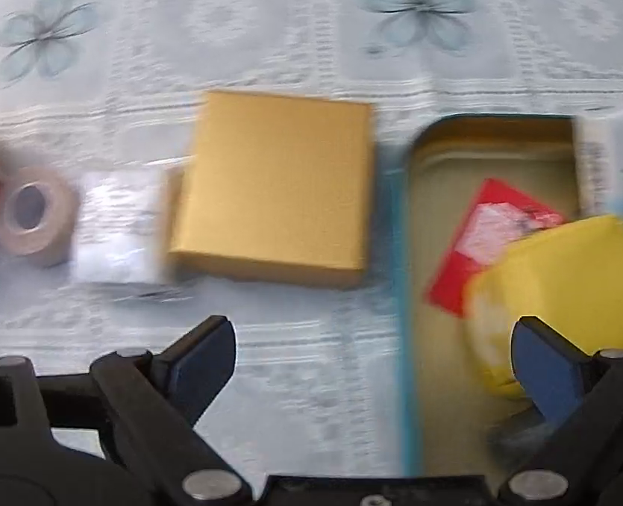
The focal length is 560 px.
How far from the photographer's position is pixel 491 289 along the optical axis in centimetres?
22.9

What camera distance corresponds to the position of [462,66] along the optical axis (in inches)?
12.44

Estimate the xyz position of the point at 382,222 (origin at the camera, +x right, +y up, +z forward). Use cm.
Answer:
(3.7, 1.6, 28.7)

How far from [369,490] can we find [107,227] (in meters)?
0.23

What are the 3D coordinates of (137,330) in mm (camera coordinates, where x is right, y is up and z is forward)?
(-89, -41, 274)

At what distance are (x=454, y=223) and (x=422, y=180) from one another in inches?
1.13

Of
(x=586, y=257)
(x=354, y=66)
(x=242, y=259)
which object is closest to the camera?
(x=586, y=257)

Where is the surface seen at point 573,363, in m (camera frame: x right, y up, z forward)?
(0.053, -0.024, 0.104)

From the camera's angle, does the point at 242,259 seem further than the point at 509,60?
No

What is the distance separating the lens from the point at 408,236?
28.5 centimetres

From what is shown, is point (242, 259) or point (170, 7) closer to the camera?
point (242, 259)

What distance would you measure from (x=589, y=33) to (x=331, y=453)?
312 millimetres

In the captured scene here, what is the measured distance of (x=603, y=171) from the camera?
0.805 ft

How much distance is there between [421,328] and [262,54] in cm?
18.4

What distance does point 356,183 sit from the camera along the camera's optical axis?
0.26 m

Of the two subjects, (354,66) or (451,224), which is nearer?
(451,224)

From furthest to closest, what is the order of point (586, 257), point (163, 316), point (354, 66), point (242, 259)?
point (354, 66) > point (163, 316) > point (242, 259) > point (586, 257)

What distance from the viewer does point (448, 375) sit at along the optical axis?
0.26 metres

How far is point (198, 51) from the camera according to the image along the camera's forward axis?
321 millimetres

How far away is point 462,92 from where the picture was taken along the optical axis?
0.31 m

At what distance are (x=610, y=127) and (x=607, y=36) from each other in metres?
0.14

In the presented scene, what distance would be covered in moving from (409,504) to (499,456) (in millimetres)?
214

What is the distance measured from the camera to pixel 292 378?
267mm
